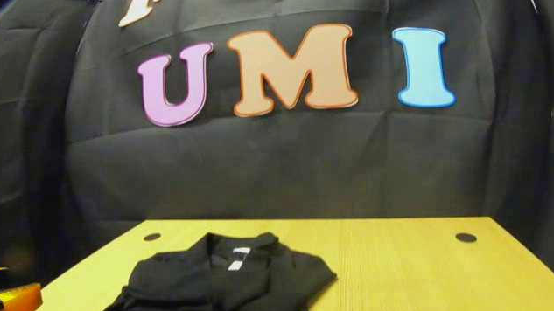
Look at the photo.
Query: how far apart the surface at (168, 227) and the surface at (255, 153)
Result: 39.1 centimetres
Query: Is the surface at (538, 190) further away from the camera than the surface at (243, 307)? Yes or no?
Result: yes
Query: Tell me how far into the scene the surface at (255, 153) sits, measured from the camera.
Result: 87.1 centimetres
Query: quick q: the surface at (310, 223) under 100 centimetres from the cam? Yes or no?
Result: yes
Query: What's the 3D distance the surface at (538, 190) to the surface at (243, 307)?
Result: 97.1 centimetres
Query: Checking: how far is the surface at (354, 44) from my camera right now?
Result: 77.4 centimetres
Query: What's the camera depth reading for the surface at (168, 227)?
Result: 87.3 centimetres
